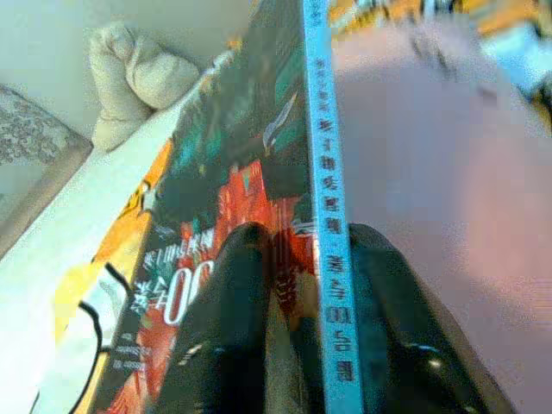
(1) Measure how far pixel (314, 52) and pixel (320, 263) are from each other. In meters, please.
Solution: 0.066 meters or so.
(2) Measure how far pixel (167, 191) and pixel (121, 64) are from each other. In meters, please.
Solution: 1.060 meters or so.
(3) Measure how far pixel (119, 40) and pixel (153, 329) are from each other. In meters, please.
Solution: 1.113 meters or so.
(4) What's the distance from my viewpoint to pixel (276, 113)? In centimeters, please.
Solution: That's 12.9 centimeters.
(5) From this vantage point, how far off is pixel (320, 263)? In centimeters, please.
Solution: About 7.8 centimeters.
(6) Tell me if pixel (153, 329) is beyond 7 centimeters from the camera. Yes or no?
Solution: Yes
